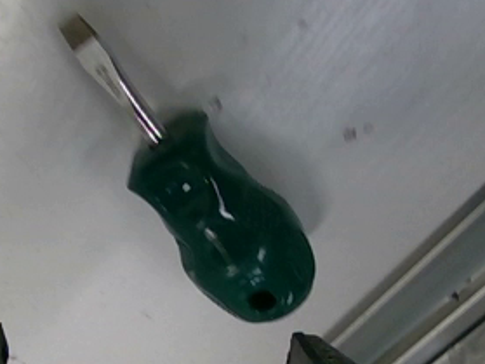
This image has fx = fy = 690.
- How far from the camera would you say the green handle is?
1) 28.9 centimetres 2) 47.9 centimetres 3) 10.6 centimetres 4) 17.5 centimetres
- 4
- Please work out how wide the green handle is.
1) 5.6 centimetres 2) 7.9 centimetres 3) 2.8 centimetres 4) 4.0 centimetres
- 3
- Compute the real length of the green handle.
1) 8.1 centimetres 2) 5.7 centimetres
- 2
